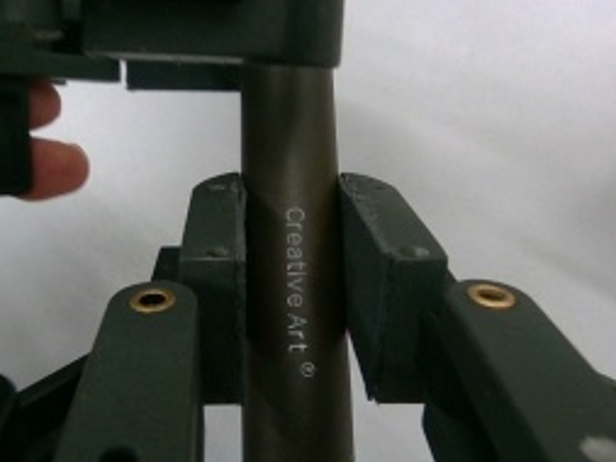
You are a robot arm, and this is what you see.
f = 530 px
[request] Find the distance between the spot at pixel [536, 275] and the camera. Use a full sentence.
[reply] The distance between the lens and the spot at pixel [536, 275] is 176 mm.
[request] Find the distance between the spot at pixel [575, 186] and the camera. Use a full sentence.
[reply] From the lens, the spot at pixel [575, 186] is about 191 mm away.
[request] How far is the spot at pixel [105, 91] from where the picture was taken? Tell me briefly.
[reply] The spot at pixel [105, 91] sits 277 mm from the camera.
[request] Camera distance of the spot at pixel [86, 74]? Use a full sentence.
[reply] The camera is separated from the spot at pixel [86, 74] by 128 mm.
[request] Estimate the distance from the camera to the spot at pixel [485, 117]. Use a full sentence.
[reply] Measured from the camera, the spot at pixel [485, 117] is 215 mm away.
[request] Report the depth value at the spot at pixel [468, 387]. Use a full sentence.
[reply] The z-distance from the camera to the spot at pixel [468, 387] is 64 mm.
